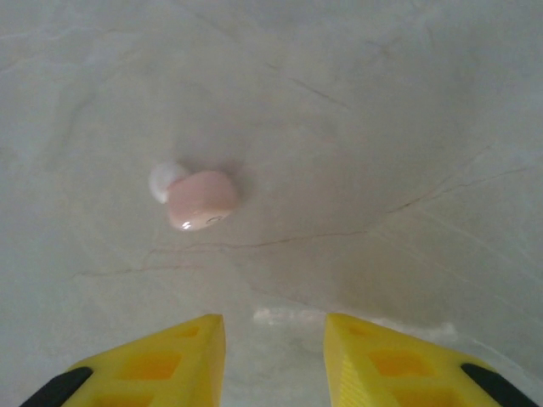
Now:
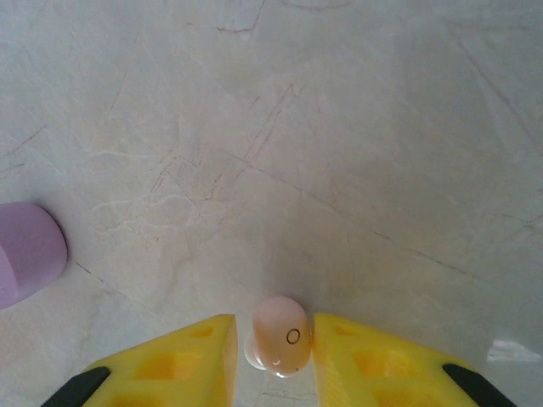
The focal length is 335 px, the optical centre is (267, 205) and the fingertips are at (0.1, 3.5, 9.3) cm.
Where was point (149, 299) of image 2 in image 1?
[42, 156]
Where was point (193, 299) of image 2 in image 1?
[89, 150]
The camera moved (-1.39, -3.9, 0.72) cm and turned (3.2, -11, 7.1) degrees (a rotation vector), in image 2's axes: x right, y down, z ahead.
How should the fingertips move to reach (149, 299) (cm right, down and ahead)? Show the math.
Same point in image 1: (42, 156)
Lens distortion: small
Corrected for the turn = (42, 156) rotated by (-3.2, 11, -7.1) degrees = (124, 200)
Disparity in y = 200 − 299 = -99 px
Pixels from centre = 200 − 205 = -5 px
Depth = (focal length × move down − pixels from centre × move ahead) / disparity = (335 × (-3.9) − (-5) × 0.72) / (-99) = (-1306.5 − (-3.6)) / (-99) = -1302.9 / (-99) = 13.2 cm
Right of the camera = (x − centre x) × depth / focal length = (149 − 267) × 13.2 / 335 = -4.6 cm
Down from the camera = (y − centre y) × depth / focal length = (299 − 205) × 13.2 / 335 = 3.7 cm
From the fingertips = (right, down, depth) − fingertips = (-4.6, 3.7, 13.2) − (0.1, 3.5, 9.3) = (-4.7, 0.2, 3.9) cm
Between the fingers? no
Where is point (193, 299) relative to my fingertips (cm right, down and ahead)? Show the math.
Same point in image 1: (89, 150)
Lens distortion: small
Corrected for the turn = (89, 150) rotated by (-3.2, 11, -7.1) degrees = (162, 189)
Disparity in y = 189 − 299 = -110 px
Pixels from centre = 189 − 205 = -16 px
Depth = (focal length × move down − pixels from centre × move ahead) / disparity = (335 × (-3.9) − (-16) × 0.72) / (-110) = (-1306.5 − (-11.52)) / (-110) = -1294.98 / (-110) = 11.8 cm
Right of the camera = (x − centre x) × depth / focal length = (193 − 267) × 11.8 / 335 = -2.6 cm
Down from the camera = (y − centre y) × depth / focal length = (299 − 205) × 11.8 / 335 = 3.3 cm
From the fingertips = (right, down, depth) − fingertips = (-2.6, 3.3, 11.8) − (0.1, 3.5, 9.3) = (-2.7, -0.2, 2.5) cm
Between the fingers? no
